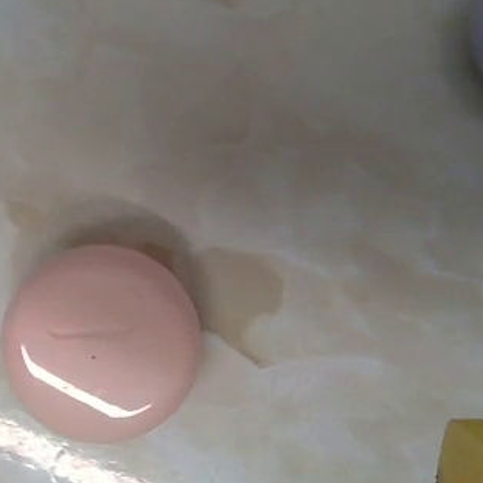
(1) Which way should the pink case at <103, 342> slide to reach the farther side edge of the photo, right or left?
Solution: Right
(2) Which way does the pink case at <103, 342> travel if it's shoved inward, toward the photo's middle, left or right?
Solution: Right
